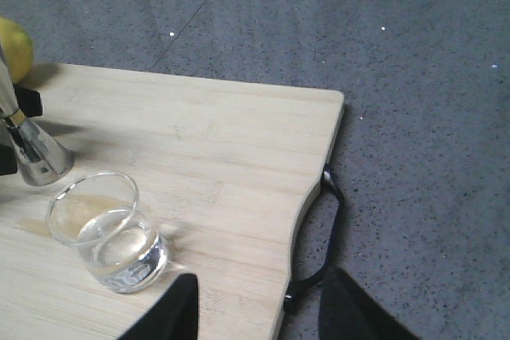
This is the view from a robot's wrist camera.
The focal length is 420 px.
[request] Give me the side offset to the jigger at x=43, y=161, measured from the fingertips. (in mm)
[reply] 159 left
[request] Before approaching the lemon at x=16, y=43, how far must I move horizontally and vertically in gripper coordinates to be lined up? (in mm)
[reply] 218 left / 58 up
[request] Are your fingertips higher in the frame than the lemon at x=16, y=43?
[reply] no
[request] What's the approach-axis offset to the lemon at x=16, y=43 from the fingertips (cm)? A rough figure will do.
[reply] 30
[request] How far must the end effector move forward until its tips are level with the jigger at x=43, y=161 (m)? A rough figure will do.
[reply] 0.20
